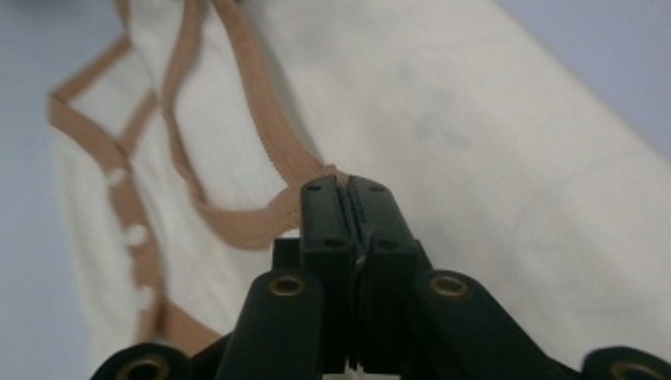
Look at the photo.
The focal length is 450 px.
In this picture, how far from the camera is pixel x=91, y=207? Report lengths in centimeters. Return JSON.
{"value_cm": 17.7}
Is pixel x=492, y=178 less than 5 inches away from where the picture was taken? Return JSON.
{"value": false}
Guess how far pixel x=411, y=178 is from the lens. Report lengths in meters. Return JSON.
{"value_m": 0.183}
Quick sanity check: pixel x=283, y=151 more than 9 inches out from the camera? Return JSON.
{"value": false}
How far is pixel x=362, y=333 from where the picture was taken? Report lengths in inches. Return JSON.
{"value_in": 3.2}
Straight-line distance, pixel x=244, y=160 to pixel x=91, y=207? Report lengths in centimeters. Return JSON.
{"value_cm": 6.9}
